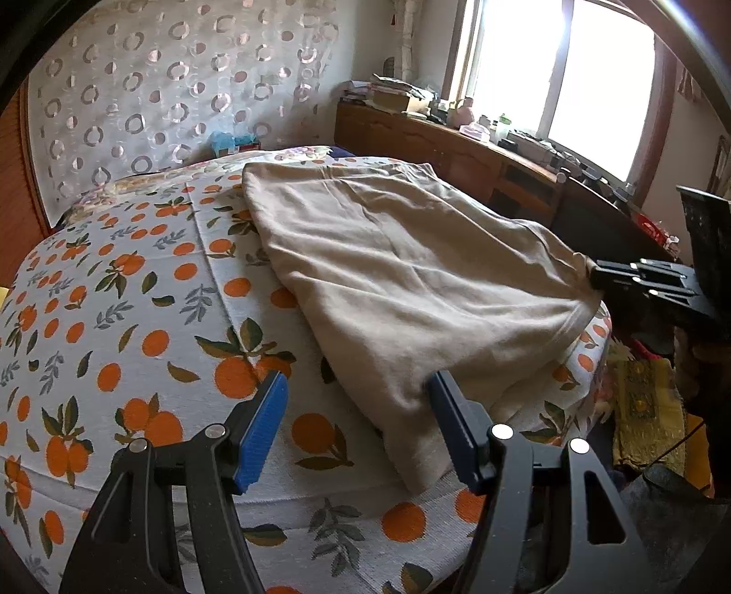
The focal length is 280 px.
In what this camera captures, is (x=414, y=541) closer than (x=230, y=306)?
Yes

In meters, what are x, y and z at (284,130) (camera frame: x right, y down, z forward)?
(-0.552, -1.306, 1.747)

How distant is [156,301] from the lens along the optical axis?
162mm

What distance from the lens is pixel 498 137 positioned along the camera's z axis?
126.0 centimetres

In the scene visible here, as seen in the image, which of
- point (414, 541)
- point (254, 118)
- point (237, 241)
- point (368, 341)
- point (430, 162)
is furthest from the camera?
point (254, 118)

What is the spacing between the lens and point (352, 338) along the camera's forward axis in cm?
14.2

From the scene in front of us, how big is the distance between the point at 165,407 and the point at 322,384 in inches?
3.45

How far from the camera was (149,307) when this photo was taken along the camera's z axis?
15.7 cm

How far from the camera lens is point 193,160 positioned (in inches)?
59.70

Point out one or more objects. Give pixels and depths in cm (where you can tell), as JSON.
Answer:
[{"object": "orange-print bedspread", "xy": [114, 320]}, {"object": "beige shirt", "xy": [411, 273], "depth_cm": 20.3}]

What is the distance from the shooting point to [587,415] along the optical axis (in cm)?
14.8

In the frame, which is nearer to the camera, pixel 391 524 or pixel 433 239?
pixel 391 524

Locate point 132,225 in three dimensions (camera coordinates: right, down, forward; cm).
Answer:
(-24.8, -8.9, 22.6)

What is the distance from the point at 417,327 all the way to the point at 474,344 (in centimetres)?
3.4

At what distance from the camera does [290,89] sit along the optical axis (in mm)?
1539

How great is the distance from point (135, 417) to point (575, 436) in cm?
27.1

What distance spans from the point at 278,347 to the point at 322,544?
0.11 meters

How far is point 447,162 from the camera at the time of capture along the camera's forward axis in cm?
133.9
